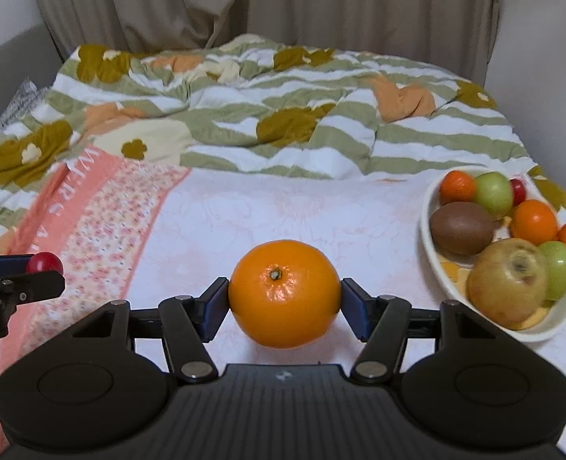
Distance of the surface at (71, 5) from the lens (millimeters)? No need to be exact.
842
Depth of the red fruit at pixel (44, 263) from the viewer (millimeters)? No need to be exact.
153
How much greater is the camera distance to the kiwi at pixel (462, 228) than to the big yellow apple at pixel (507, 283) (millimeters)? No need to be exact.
53
